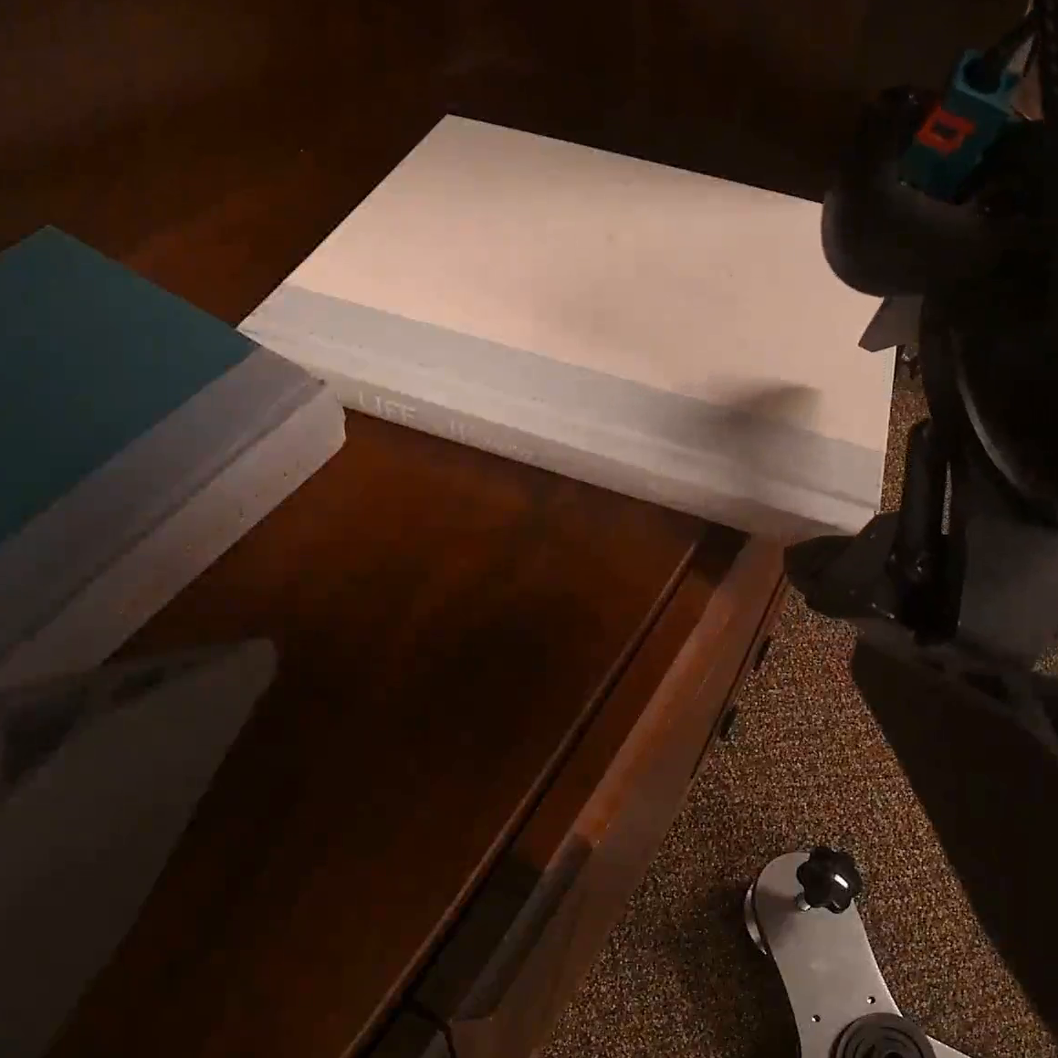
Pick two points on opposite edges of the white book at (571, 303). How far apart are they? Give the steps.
Actual size ≈ 23.6 cm
Edges: (334, 231), (888, 399)
Size in pixels = √((888 − 334)² + (399 − 231)²) = 579 px
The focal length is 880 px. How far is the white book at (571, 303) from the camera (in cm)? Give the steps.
Depth = focal length × actual size ÷ size in pixels = 880 × 23.6 ÷ 579 = 35.9 cm
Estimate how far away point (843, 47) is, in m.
0.434
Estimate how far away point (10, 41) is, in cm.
29.6
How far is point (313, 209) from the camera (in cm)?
42.0
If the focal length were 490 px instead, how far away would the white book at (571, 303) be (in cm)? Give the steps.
Depth = focal length × actual size ÷ size in pixels = 490 × 23.6 ÷ 579 = 20.0 cm
